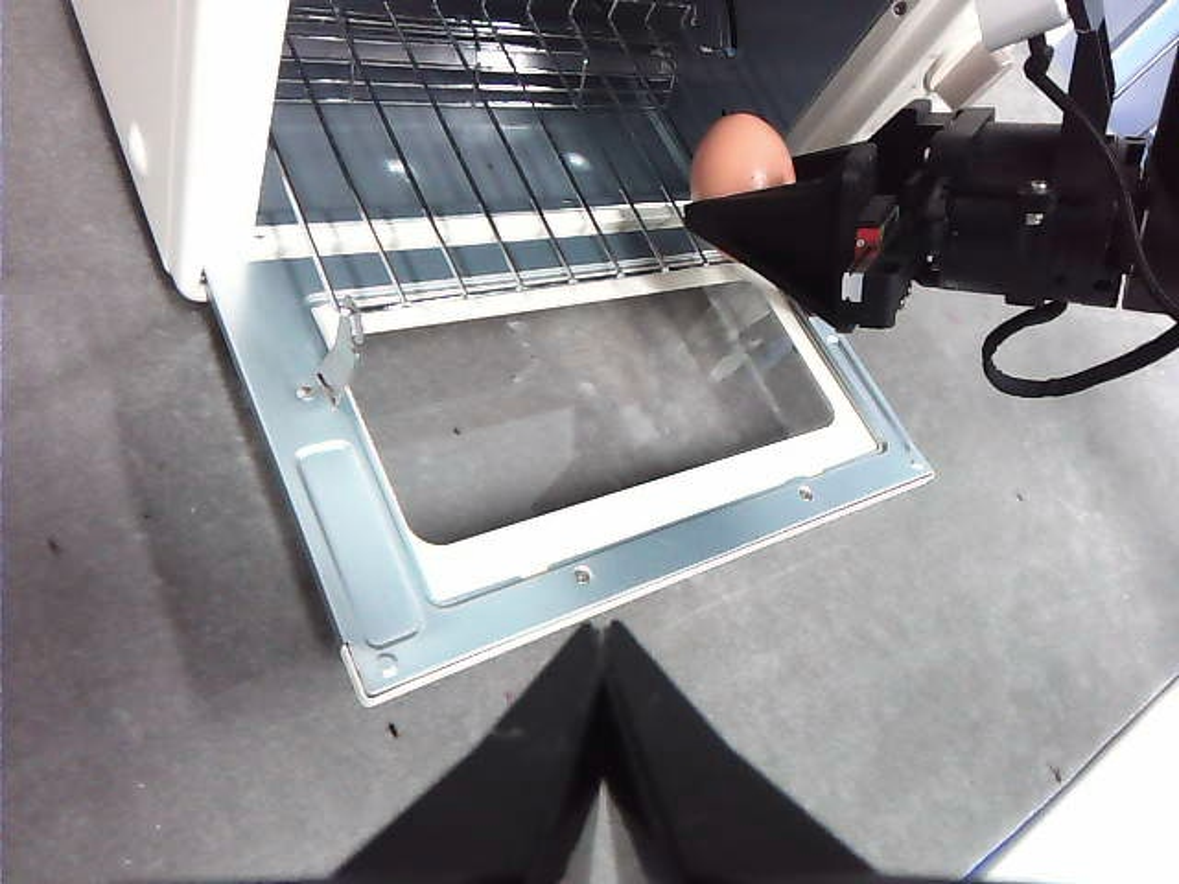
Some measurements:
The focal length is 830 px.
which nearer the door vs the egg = door
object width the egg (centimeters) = 4.2
